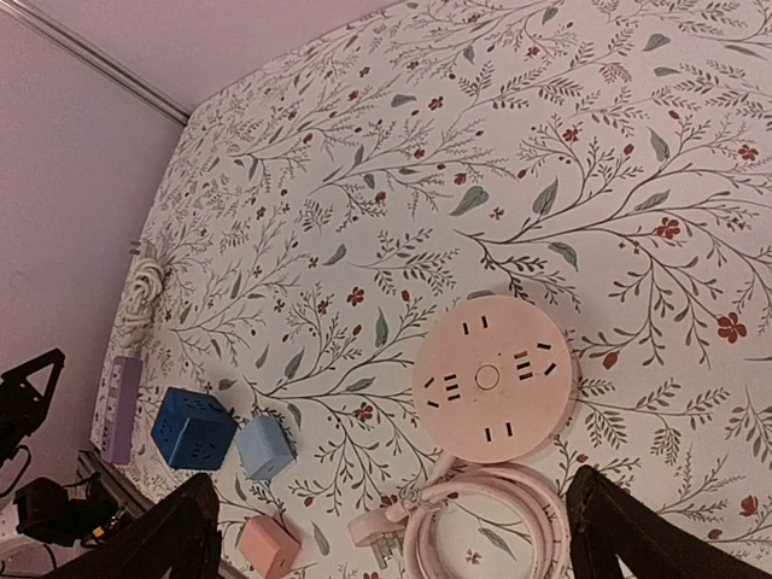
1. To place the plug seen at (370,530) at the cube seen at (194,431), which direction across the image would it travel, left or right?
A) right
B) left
B
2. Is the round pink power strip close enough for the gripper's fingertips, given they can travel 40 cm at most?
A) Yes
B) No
A
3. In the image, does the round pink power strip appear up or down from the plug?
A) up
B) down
A
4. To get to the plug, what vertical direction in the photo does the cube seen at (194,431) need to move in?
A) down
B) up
A
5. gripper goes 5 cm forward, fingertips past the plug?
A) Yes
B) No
B
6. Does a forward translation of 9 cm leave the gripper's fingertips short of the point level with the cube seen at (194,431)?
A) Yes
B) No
A
